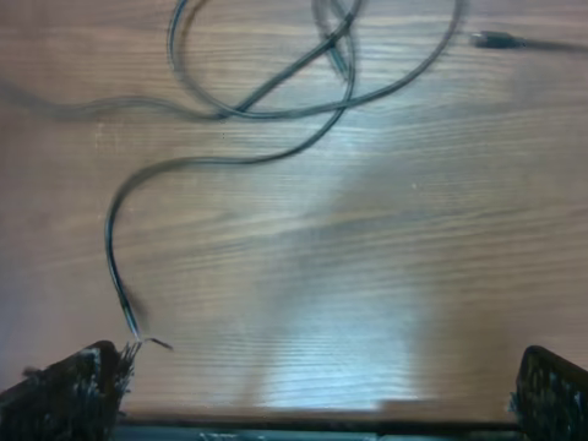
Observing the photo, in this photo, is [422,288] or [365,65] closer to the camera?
[365,65]

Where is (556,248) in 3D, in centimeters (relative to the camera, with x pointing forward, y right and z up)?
(33.2, 23.3, -2.5)

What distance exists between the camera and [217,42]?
348 mm

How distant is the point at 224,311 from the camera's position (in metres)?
0.385

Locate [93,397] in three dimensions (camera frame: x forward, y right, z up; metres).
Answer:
(0.082, -0.040, -0.035)

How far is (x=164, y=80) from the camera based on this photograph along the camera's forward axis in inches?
14.16

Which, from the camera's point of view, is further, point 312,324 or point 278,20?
point 312,324

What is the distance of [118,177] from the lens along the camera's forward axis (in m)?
0.379

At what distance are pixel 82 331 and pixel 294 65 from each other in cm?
32.7

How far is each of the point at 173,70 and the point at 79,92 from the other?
9.1cm

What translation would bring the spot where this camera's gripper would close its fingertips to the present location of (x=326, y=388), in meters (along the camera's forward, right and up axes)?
(0.288, 0.024, -0.128)

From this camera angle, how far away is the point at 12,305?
1.365ft

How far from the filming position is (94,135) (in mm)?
377

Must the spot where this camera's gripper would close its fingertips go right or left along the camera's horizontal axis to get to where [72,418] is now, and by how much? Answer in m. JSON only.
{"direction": "left", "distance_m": 0.050}

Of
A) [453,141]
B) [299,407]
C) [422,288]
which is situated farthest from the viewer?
[299,407]

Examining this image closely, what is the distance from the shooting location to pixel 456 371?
0.362 m

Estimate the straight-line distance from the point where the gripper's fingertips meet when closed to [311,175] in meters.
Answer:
0.270

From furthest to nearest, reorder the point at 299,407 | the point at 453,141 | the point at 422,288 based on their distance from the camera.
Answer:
1. the point at 299,407
2. the point at 422,288
3. the point at 453,141

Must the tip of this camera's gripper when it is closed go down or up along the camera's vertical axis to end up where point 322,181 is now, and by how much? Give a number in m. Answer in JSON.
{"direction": "up", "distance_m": 0.069}

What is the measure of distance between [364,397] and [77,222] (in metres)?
0.320

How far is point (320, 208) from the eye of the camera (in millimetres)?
357

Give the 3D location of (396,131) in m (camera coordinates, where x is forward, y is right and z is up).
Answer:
(0.337, 0.089, 0.077)

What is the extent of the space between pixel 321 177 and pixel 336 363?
177mm

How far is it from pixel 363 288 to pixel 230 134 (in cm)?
18.3

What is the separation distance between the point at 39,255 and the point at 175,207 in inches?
5.77

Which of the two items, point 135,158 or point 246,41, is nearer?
point 246,41

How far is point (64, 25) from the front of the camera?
36.5 centimetres
